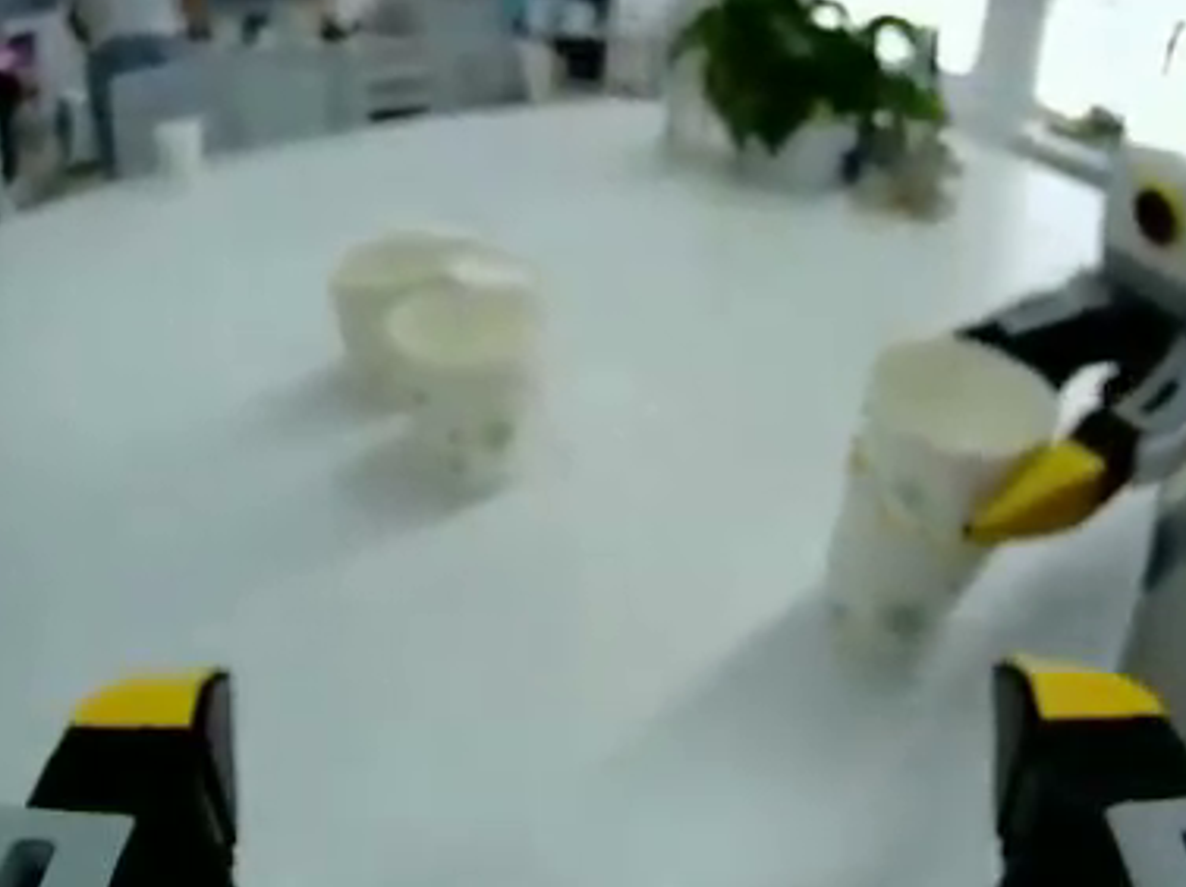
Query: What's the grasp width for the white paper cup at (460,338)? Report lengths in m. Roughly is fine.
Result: 0.06 metres
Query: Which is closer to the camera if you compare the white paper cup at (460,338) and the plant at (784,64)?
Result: the white paper cup
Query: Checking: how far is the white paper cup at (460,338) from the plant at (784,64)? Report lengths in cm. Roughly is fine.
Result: 65 centimetres
